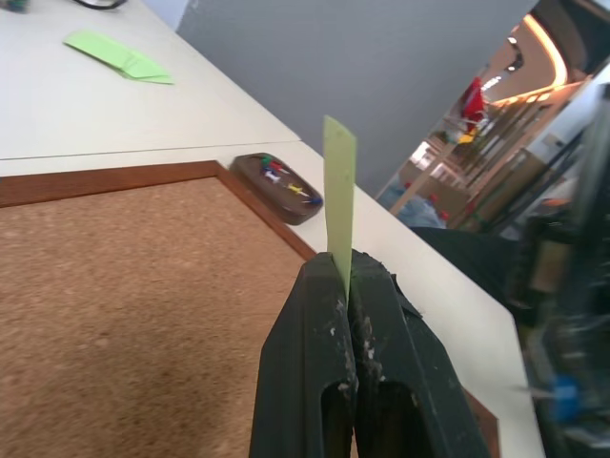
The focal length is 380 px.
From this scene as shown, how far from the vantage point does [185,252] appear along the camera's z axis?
212 mm

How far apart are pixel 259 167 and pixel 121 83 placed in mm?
160

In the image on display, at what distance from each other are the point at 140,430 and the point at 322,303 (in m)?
0.101

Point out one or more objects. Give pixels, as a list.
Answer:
- light green square paper note [340, 196]

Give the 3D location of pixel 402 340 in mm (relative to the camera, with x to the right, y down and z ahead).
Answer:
(16, 18, 63)

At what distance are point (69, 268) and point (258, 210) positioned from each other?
157mm

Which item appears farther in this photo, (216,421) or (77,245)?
(77,245)

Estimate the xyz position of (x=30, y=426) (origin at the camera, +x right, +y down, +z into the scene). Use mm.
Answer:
(-84, 59, 111)

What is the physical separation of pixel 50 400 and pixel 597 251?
0.588 ft

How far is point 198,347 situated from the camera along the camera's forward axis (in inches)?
6.62

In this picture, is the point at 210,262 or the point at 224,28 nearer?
the point at 210,262

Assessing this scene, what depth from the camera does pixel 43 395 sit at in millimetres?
119

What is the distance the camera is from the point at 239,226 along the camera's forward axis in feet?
0.882

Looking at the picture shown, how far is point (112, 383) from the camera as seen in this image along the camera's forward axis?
0.135 m

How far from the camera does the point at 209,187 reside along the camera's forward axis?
11.24 inches

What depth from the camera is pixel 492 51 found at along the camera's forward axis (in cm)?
73.8

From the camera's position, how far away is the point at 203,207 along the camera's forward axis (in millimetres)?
258

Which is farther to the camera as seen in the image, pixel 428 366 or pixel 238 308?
pixel 238 308
